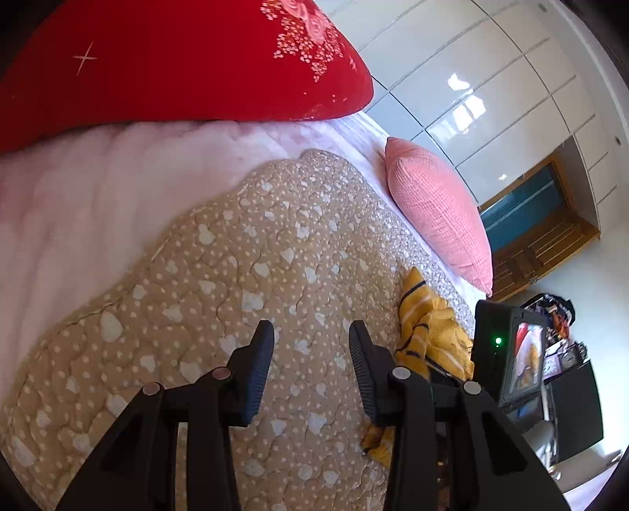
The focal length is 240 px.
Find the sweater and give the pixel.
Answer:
(428, 330)

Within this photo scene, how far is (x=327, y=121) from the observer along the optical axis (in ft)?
1.782

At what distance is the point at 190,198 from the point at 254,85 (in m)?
0.138

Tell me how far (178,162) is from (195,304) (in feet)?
0.416

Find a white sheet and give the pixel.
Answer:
(78, 204)

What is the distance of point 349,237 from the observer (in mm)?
296

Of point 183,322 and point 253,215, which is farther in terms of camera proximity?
point 253,215

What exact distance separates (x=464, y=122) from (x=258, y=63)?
208.1 cm

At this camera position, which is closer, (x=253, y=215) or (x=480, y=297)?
(x=253, y=215)

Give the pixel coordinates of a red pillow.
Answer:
(157, 59)

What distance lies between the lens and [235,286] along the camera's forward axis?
15.7 centimetres

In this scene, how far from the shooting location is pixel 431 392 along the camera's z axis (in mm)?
64

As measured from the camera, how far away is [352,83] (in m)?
0.333

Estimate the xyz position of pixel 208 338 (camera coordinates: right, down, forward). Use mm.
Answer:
(-60, 44, 126)

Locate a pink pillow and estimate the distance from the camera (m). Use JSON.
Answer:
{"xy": [436, 220], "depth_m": 0.458}

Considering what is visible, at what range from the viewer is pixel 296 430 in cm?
12.9

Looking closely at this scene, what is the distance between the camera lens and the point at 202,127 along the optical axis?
0.212 metres

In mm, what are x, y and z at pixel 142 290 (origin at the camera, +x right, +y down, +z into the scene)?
(-95, 16, 111)

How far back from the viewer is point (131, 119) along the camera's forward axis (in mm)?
138

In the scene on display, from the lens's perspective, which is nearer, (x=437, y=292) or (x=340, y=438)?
(x=340, y=438)

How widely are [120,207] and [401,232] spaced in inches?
17.68
